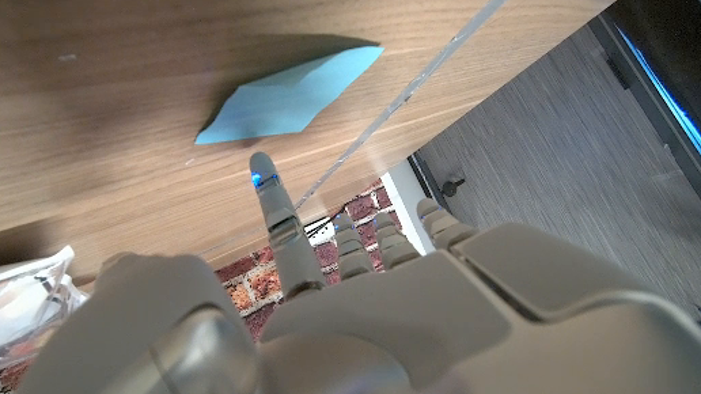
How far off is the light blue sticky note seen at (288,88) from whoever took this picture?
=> 14.4cm
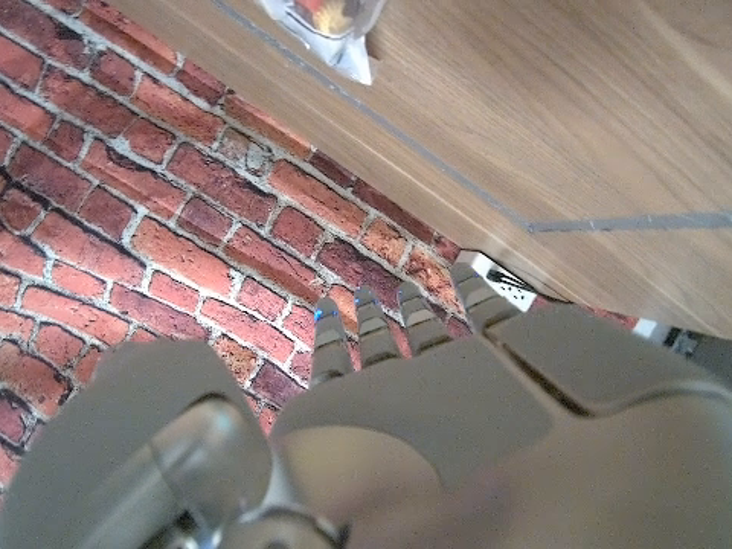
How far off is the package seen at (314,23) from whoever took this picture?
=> 20.0cm
